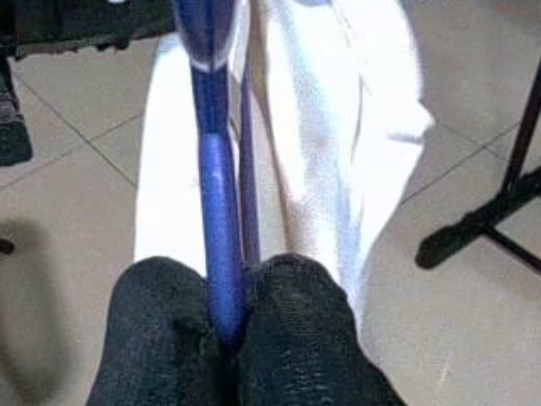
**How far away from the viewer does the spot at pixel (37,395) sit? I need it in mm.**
That's 986 millimeters.

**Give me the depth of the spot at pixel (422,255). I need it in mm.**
It's roughly 1086 millimeters from the lens.

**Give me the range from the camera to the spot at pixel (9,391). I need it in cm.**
The camera is 99.7 centimeters from the spot at pixel (9,391).

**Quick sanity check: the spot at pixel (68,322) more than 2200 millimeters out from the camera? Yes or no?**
No.

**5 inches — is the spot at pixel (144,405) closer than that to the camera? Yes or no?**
Yes.

